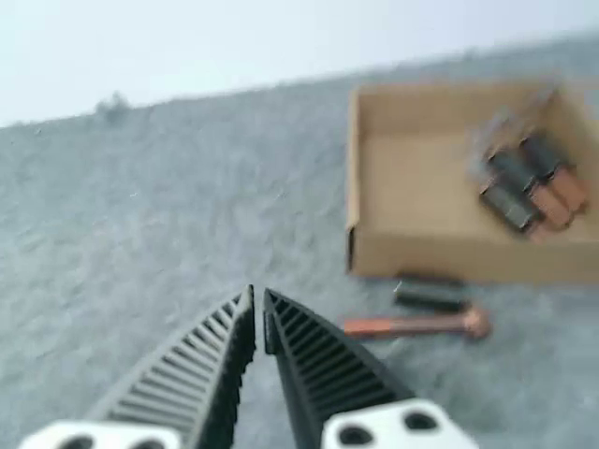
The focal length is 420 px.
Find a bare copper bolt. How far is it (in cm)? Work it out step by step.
Position in the image: (473, 322)
Opposite edges: (344, 322), (489, 322)
Span in pixels = 489 − 344 = 145 px
Real span ≈ 7.1 cm
Distance = focal length × real span ÷ span in pixels = 420 × 7.1 ÷ 145 = 20.6 cm
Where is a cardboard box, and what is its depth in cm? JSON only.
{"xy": [416, 217], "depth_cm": 27.4}
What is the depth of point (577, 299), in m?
0.219
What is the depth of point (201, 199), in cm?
27.7
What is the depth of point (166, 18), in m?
0.394
